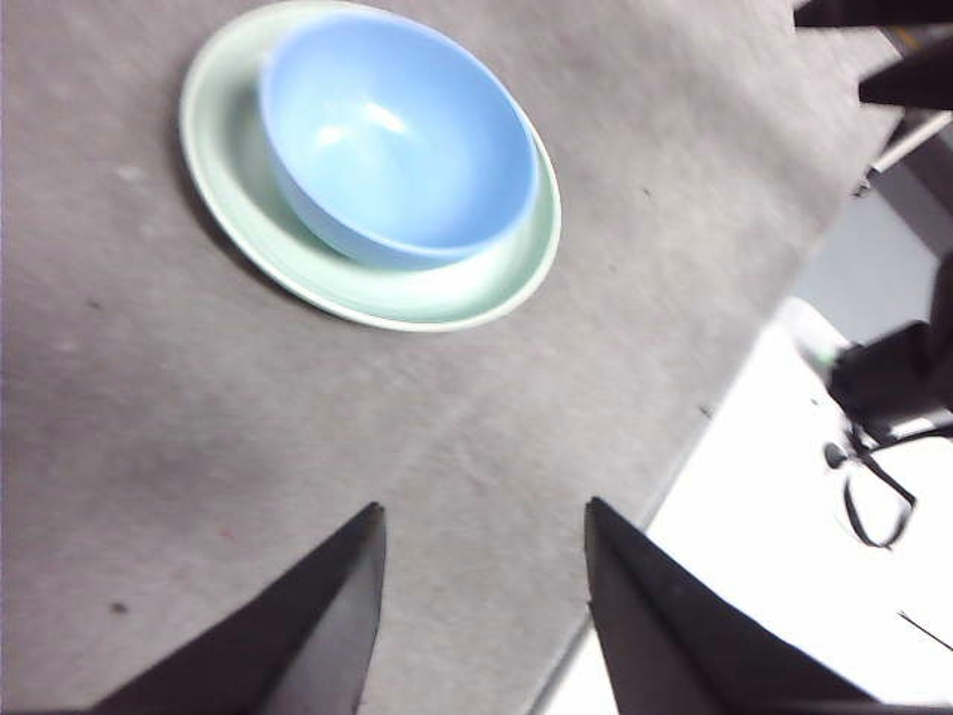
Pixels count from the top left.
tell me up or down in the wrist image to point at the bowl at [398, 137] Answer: up
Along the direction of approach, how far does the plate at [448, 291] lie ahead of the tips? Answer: 254 millimetres
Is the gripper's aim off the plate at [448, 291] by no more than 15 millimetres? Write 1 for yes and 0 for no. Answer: 0
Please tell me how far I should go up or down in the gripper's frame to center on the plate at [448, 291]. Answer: 24 millimetres down
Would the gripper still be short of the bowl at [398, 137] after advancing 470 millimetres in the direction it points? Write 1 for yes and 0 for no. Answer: 0
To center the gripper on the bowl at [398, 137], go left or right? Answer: left
